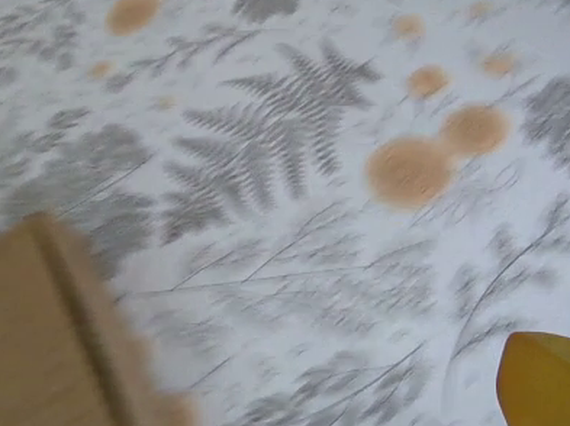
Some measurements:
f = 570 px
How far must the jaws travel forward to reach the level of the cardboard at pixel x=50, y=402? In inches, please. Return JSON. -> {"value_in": 4.2}
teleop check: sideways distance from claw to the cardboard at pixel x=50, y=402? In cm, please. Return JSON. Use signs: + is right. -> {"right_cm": -7.0}
